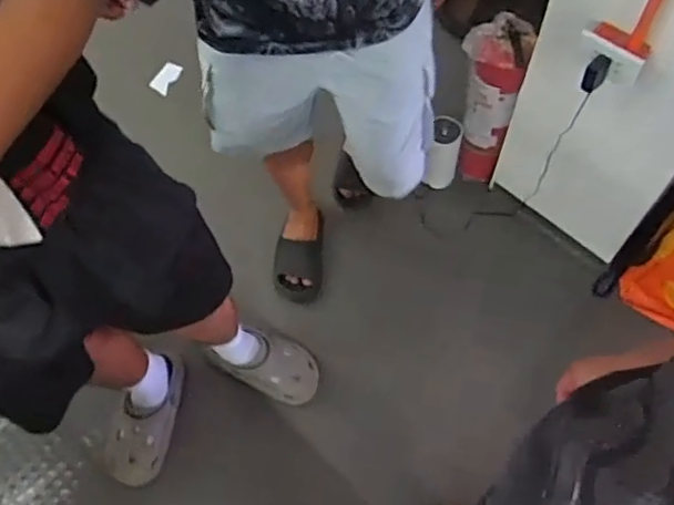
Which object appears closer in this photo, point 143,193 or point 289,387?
point 143,193

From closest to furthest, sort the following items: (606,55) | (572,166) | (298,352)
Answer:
(606,55), (572,166), (298,352)

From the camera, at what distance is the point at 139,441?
134.9 cm

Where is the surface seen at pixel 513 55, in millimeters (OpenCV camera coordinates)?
(372, -414, 1334)

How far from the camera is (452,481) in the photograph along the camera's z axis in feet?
4.797

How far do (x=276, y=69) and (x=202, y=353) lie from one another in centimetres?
71.0

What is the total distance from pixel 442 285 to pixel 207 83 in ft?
2.688

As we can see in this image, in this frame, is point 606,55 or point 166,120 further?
point 166,120

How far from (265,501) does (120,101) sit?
3.943 feet

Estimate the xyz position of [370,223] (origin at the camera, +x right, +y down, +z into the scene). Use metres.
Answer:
(0.088, -0.076, 1.643)

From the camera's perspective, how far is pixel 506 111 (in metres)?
1.457

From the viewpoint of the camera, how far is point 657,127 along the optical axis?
3.871 ft

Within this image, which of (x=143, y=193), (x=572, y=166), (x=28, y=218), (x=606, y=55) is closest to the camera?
(x=28, y=218)

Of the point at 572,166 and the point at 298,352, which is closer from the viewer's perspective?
the point at 572,166

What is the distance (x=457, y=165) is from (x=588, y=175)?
0.382 m

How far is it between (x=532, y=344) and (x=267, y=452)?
705mm

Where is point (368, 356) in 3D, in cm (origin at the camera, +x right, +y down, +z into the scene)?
(7.9, 26.0, 158.9)

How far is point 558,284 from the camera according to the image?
160.0 centimetres

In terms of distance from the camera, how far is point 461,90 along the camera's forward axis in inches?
57.31

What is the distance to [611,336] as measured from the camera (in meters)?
1.554

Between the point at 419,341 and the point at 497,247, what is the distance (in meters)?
0.314

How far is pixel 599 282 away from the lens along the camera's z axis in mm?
1571

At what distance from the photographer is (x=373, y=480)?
145.7 centimetres
